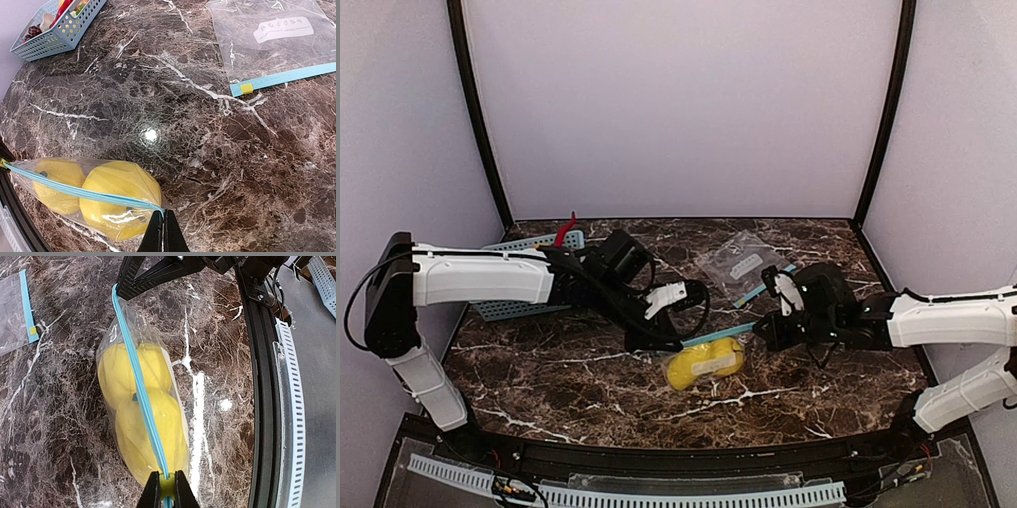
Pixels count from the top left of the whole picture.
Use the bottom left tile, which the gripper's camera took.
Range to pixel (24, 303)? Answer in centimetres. Around 22.9 centimetres.
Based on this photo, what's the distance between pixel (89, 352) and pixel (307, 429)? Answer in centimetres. Around 38.7 centimetres.
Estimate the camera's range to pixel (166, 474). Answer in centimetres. Around 8.4 centimetres.
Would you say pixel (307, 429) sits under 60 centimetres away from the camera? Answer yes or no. Yes.
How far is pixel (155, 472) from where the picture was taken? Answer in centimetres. Around 8.7 centimetres.
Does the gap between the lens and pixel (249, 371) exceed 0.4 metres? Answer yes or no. No.
